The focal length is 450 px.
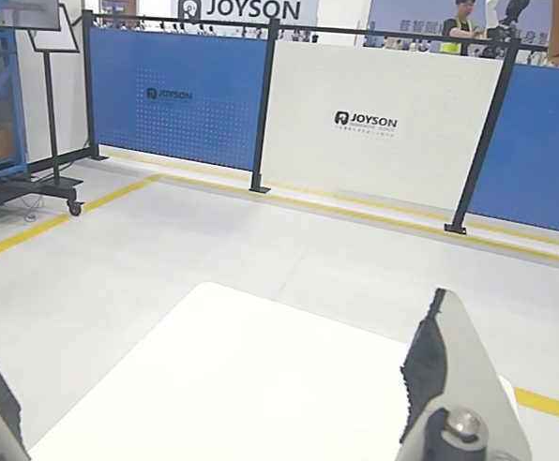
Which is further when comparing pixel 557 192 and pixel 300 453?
pixel 557 192

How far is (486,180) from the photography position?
313.3cm

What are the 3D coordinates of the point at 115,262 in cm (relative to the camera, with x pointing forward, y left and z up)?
(216.9, 81.8, -15.8)

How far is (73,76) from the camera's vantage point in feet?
11.350

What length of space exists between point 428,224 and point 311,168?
89.4 cm

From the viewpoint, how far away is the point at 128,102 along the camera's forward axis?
3.582 metres

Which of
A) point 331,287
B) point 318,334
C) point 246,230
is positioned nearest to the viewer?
point 318,334

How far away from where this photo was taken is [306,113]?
3.251 meters

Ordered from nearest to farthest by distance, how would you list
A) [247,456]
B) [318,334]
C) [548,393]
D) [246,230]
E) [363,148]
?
[247,456]
[318,334]
[548,393]
[246,230]
[363,148]

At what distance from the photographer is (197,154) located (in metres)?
3.593

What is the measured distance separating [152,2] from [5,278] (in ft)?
11.542

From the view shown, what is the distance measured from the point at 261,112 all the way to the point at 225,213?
817mm

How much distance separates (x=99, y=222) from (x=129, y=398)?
2206 mm

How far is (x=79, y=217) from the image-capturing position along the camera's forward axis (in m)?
2.630

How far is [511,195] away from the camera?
3.129 m

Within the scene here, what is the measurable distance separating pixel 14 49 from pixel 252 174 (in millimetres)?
1832

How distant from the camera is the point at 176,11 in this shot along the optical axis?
4.323 meters

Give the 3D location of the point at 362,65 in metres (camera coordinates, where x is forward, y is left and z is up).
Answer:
(3.041, -0.515, 1.041)

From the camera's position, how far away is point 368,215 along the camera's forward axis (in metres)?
3.308

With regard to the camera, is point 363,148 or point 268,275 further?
point 363,148

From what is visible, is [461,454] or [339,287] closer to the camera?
[461,454]

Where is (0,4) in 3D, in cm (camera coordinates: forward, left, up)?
(212.8, 138.7, 115.1)

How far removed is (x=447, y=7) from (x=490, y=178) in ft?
7.478
